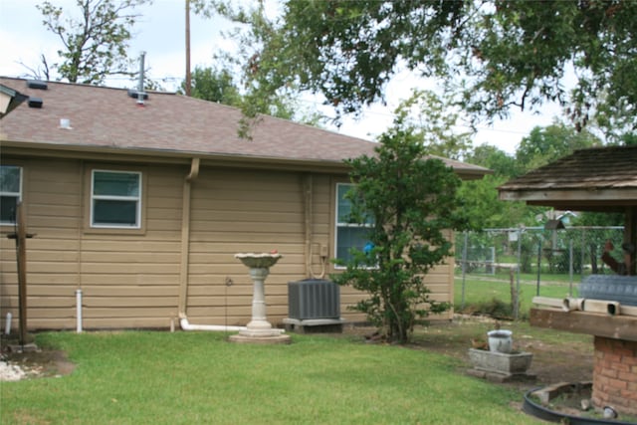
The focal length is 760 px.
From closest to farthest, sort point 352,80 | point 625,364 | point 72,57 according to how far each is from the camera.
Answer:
point 625,364 → point 352,80 → point 72,57

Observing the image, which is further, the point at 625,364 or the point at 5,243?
the point at 5,243

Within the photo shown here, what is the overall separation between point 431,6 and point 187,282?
18.9 feet

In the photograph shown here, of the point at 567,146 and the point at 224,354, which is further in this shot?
the point at 567,146

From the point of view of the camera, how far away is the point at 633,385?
249 inches

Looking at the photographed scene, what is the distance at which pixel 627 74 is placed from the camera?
8.41 metres

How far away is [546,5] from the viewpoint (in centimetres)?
729

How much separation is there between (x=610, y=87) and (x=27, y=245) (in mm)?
8177

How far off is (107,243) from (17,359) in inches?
125

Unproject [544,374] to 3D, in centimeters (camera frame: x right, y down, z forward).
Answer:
(261, 187, 874)

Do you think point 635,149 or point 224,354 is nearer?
point 635,149

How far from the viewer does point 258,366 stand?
332 inches

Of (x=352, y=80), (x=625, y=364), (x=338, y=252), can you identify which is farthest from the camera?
(x=338, y=252)

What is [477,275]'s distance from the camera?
23.5m

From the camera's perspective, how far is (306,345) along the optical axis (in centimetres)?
1020

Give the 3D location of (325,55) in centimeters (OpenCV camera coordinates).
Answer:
(9, -181, 870)

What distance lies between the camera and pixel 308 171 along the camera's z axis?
12523 millimetres

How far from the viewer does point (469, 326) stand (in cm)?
1325

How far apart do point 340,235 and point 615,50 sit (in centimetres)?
591

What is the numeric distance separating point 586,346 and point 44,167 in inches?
329

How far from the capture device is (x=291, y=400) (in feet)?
22.1

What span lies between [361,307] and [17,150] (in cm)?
532

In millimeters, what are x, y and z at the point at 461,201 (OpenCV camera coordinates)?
(2028, -155, 10750)
